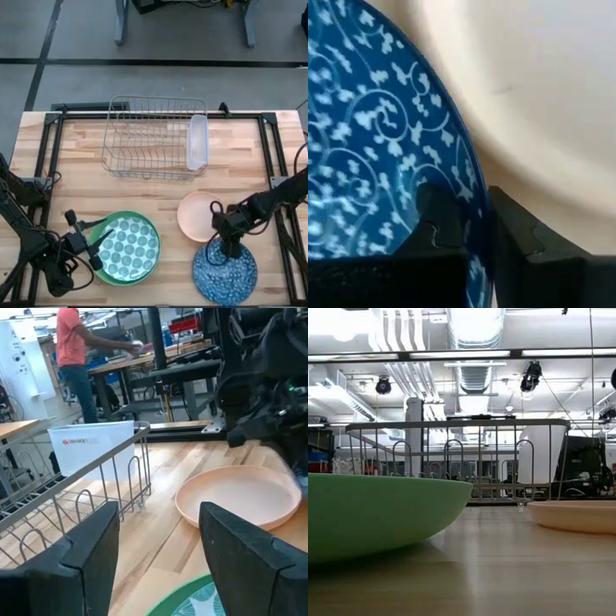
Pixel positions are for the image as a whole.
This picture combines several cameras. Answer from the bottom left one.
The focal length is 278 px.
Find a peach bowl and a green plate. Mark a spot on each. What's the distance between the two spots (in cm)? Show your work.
Peach bowl: pixel (241, 498), depth ≈ 45.5 cm
Green plate: pixel (180, 598), depth ≈ 26.3 cm
Difference across the image ≈ 15.0 cm
Depth difference = 45.5 - 26.3 = 19.2 cm
Total distance = sqrt(difference across the image^2 + depth difference^2) = sqrt(15.0^2 + 19.2^2) = 24.4 cm
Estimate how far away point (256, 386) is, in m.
0.421
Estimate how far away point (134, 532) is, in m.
0.438
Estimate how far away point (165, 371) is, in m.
1.188
